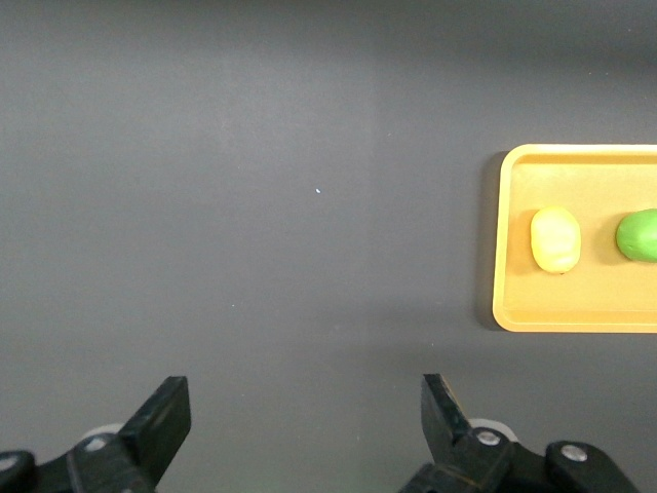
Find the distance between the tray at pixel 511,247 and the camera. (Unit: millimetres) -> 582 mm
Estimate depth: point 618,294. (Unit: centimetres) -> 58.7 cm
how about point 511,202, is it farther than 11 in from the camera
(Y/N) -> Y
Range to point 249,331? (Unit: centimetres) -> 61.2 cm
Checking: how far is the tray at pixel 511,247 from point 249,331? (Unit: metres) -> 0.412 m
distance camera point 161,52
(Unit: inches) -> 22.0 in
